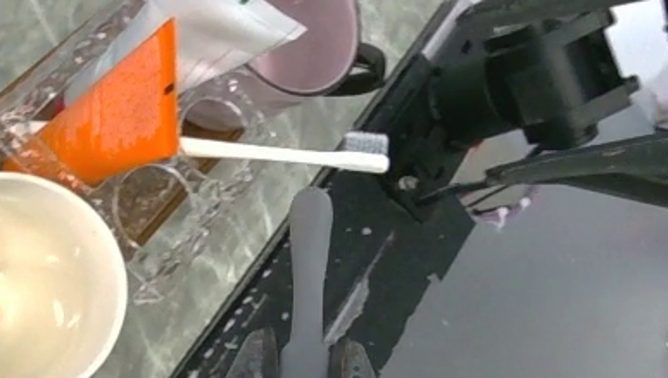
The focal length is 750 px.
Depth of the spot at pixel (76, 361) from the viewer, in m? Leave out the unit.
0.268
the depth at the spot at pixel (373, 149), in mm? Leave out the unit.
344
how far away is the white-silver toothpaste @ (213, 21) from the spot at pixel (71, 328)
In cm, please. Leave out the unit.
13.0
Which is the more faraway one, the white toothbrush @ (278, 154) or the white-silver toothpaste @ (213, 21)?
white toothbrush
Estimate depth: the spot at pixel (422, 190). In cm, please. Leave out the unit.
55.9
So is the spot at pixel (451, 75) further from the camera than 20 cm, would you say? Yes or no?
yes
